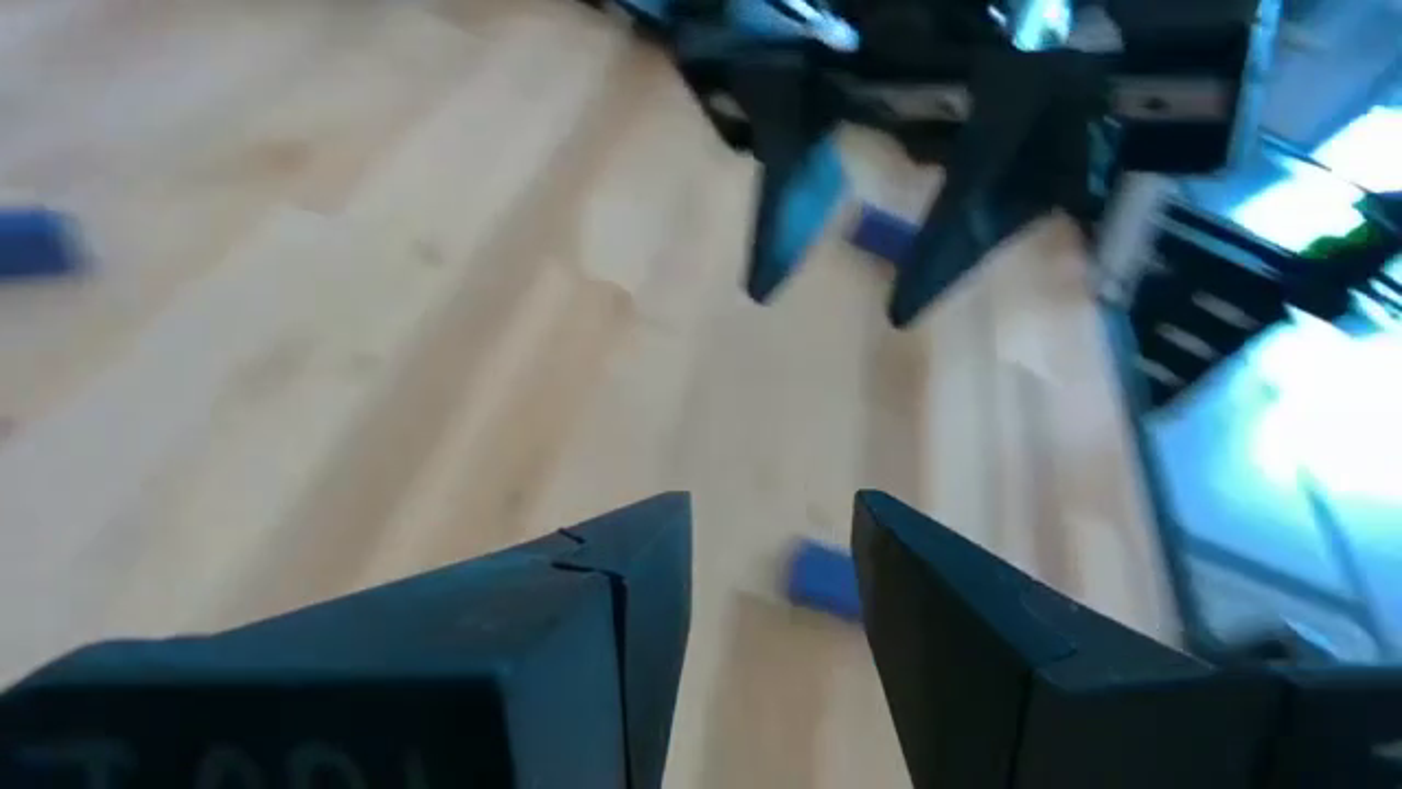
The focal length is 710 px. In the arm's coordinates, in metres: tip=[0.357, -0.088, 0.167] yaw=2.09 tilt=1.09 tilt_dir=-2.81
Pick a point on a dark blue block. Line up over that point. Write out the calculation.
Dark blue block: pixel (40, 253)
Going straight down, the gripper lands at: (563, 783)
Gap right in the picture ≈ -0.230 m
Gap up in the picture ≈ 0.167 m
Picture right, in the arm's axes = (cos(yaw), sin(yaw)) = (cos(2.09), sin(2.09)) = (-0.496, 0.868)
Picture up, in the arm's axes = (-sin(yaw), cos(yaw)) = (-0.868, -0.496)
Move = gap right × picture right + gap up × picture up = -0.230 × (-0.496, 0.868) + 0.167 × (-0.868, -0.496) = (-0.031, -0.282) m
Goal = tip + move = (0.357, -0.088) + (-0.031, -0.282) = (0.326, -0.370) m
Length of the move = √((-0.031)² + (-0.282)²) = 0.284 m
Lined up before the move (within 0.02 m)? 0.284 ≥ 0.02, so no
